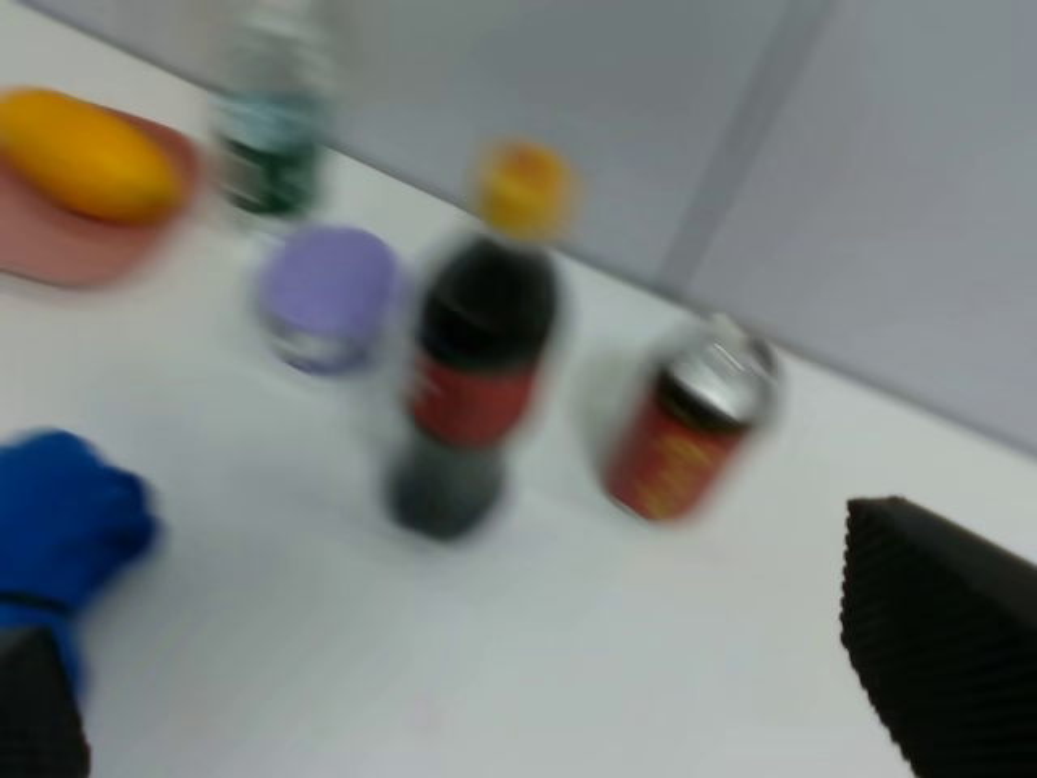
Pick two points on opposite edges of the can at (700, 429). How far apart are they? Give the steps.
Actual span ≈ 5.2 cm
Opposite edges: (649, 389), (733, 455)
Span in pixels = √((733 − 649)² + (455 − 389)²) = 107 px
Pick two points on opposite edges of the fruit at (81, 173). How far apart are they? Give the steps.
Actual span ≈ 6.2 cm
Opposite edges: (68, 208), (105, 111)
Span in pixels = √((105 − 68)² + (208 − 111)²) = 104 px
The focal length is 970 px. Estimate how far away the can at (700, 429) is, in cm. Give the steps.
Depth = focal length × actual span / span in pixels = 970 × 5.2 / 107 = 47.1 cm
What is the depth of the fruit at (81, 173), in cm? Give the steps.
Depth = focal length × actual span / span in pixels = 970 × 6.2 / 104 = 57.8 cm
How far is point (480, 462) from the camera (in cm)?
45.9
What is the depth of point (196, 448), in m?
0.526
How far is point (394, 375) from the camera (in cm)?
58.2
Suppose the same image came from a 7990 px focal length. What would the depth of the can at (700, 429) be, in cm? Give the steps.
Depth = focal length × actual span / span in pixels = 7990 × 5.2 / 107 = 388.3 cm
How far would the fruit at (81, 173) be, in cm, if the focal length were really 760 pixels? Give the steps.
Depth = focal length × actual span / span in pixels = 760 × 6.2 / 104 = 45.3 cm
